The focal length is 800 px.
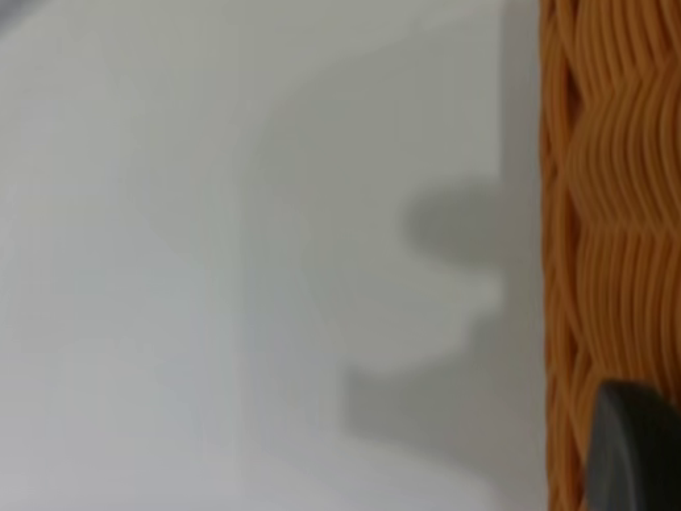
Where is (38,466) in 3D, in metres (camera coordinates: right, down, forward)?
(-0.127, 0.090, 0.349)

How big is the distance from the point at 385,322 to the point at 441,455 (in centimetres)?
5.5

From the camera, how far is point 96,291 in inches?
13.57

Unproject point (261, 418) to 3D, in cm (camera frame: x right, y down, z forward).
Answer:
(-3.2, 6.5, 32.4)

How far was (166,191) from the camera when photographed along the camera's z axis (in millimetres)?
337

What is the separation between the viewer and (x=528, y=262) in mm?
298

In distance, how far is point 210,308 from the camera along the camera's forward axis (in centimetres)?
33.1

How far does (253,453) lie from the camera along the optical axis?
1.064ft

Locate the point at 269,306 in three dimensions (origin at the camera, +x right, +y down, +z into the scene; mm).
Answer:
(-29, 20, 324)

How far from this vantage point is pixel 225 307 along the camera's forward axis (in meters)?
0.329

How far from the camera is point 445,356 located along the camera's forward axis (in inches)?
12.02

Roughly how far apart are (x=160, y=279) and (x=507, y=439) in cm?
15.4

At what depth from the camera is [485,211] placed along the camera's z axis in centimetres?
30.3

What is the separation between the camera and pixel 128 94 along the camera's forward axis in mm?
343

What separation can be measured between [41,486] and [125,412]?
5.0 cm

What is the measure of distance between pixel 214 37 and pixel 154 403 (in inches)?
6.01

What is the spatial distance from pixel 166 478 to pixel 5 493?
74 mm

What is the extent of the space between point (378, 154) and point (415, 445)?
113 mm
